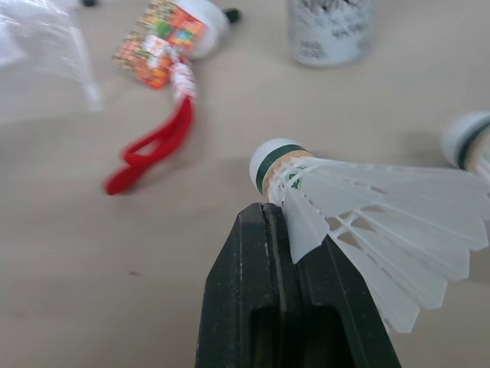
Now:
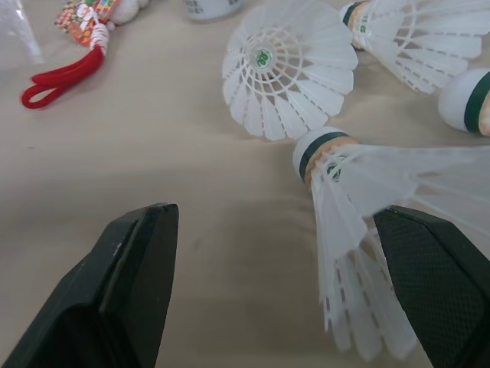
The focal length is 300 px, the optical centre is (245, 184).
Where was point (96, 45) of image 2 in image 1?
[187, 97]
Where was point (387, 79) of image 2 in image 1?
out of view
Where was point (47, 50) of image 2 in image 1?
[103, 92]
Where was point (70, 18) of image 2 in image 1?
[134, 52]
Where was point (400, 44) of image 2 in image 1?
out of view
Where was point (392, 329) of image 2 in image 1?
out of view
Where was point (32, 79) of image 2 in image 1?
[122, 158]
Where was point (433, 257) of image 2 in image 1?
on the gripper
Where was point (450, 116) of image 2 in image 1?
out of view
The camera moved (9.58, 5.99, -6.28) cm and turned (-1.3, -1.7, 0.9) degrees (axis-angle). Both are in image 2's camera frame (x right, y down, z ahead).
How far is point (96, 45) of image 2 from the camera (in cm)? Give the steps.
Same point in image 1: (187, 97)
Lens distortion: small
Corrected for the turn = (187, 97) rotated by (1.3, 1.7, -0.9) degrees = (194, 91)
Shift in x = 194 - 96 = 98 px
Pixels from centre = 194 - 245 = -51 px
Depth = (focal length × move right - pixels from centre × move ahead) / shift = (300 × 9.58 - (-51) × (-6.28)) / 98 = (2874 - 320.28) / 98 = 2553.72 / 98 = 26.1 cm
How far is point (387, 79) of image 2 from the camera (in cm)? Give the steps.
Same point in image 1: out of view, so can't triangulate
Estimated depth ≈ 16.7 cm
